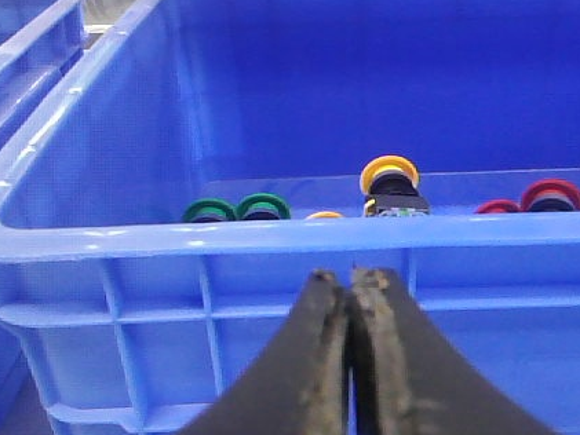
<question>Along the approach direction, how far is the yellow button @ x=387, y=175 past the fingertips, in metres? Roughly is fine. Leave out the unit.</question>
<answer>0.30</answer>
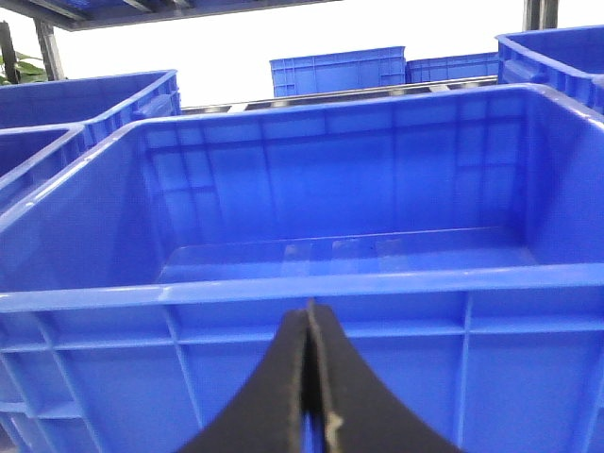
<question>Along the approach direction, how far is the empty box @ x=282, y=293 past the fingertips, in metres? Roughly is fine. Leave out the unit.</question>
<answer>0.08</answer>
